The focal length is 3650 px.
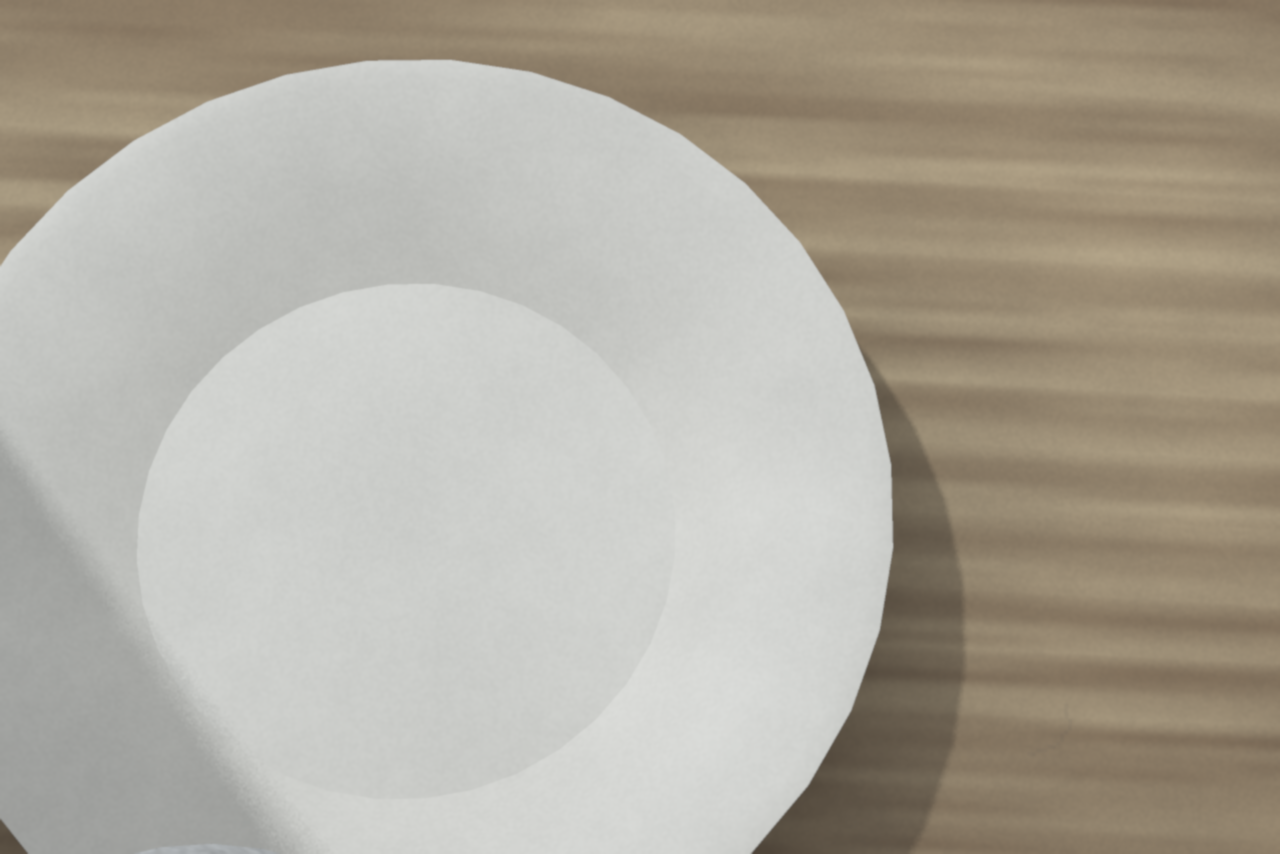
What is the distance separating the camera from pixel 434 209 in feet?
1.79

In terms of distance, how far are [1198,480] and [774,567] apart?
0.217ft

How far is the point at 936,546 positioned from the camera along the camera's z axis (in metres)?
0.54

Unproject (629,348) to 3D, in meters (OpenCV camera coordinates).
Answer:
(-0.002, -0.012, 0.543)

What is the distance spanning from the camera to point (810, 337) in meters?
0.53

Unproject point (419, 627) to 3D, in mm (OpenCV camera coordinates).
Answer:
(-32, 29, 532)

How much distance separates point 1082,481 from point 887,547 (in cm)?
3.7

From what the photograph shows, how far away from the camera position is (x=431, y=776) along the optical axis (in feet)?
1.72

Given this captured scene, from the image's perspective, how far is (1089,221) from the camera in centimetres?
55.4

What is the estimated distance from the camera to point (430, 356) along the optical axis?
1.789 ft

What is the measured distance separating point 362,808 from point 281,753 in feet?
0.05

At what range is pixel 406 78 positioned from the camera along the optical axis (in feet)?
1.79

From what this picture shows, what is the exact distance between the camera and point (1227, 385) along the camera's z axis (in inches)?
21.43

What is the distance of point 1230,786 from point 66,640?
0.555 feet

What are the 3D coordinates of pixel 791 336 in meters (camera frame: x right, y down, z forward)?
(0.022, -0.013, 0.534)

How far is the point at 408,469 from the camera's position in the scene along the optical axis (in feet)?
1.77

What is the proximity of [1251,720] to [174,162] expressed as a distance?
179 millimetres

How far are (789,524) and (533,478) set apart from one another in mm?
40
